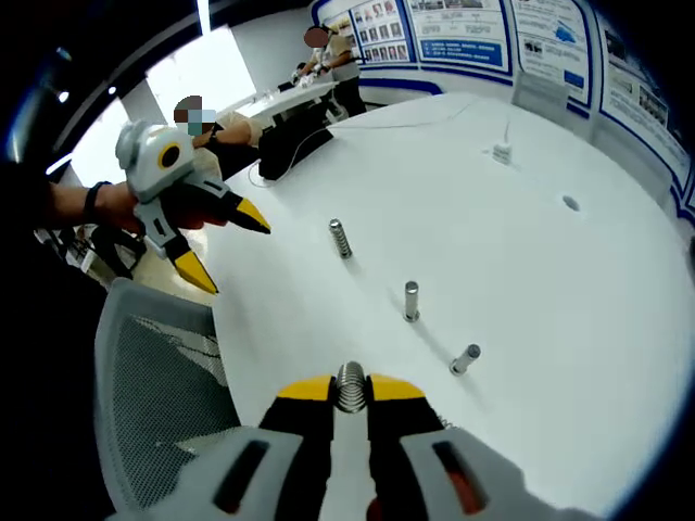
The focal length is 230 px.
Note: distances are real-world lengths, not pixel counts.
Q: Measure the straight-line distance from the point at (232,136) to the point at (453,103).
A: around 95.0cm
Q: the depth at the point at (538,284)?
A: around 20.4cm
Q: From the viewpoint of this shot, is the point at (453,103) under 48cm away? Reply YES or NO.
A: NO
